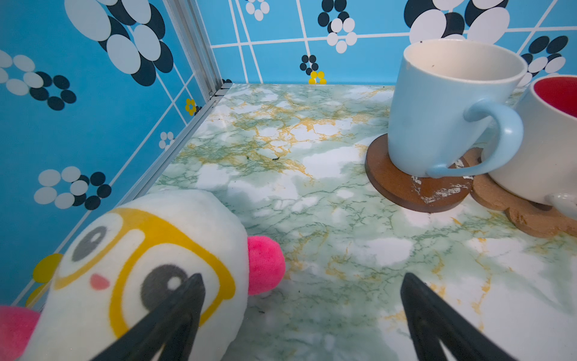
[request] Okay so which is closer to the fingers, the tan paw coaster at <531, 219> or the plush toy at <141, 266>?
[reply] the plush toy
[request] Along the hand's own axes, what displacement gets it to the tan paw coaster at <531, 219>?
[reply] 219 mm to the right; 37 mm down; 87 mm forward
